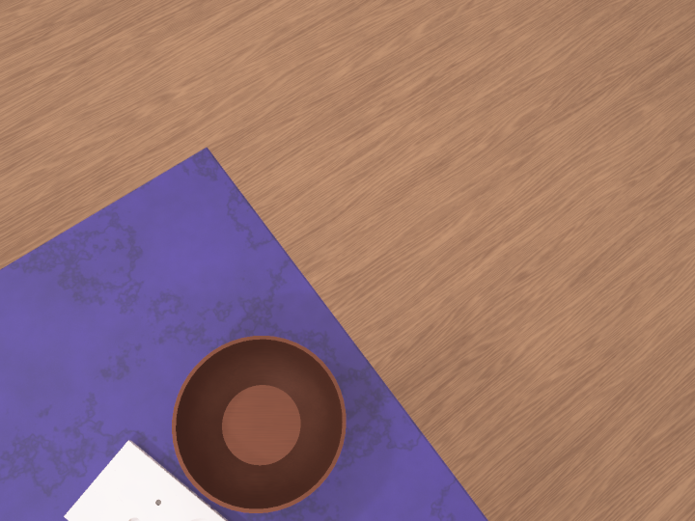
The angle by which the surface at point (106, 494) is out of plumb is 90 deg.
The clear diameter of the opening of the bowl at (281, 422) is 0.125 meters.
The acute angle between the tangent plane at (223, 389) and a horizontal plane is 44 deg.
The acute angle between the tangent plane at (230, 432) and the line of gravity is 90 deg.
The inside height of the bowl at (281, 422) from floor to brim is 0.044 meters.
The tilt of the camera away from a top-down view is 19 deg.
